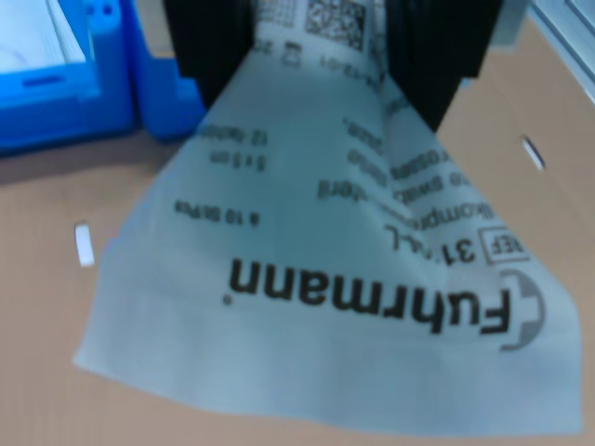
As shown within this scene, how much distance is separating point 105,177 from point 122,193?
16 mm

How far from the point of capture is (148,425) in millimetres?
288

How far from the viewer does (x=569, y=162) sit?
0.422 meters

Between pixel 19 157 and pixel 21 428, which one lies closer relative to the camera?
pixel 21 428

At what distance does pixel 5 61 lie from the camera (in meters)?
0.373

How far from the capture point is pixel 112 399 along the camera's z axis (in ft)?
0.957

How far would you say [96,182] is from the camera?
0.356 m

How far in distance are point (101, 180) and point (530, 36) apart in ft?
1.220

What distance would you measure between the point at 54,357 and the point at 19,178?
11.7cm

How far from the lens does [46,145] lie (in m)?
0.362

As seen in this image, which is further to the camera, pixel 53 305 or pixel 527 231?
pixel 527 231

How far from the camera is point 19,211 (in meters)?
0.339

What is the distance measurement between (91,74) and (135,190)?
0.072 meters

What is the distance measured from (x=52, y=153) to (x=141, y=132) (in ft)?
0.184

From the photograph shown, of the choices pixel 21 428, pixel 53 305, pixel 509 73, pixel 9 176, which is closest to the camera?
pixel 21 428

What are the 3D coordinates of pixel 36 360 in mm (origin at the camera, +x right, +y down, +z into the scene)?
(-134, 71, 296)

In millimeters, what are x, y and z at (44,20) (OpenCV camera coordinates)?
(-175, -138, 397)

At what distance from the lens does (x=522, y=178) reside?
1.336 feet

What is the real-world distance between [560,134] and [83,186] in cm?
34.1

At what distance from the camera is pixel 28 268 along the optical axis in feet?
1.053

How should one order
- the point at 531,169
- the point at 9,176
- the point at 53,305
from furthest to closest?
the point at 531,169 > the point at 9,176 > the point at 53,305

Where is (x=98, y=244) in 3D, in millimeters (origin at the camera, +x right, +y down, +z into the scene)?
(-117, 13, 334)

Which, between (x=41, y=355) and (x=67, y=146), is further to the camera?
(x=67, y=146)
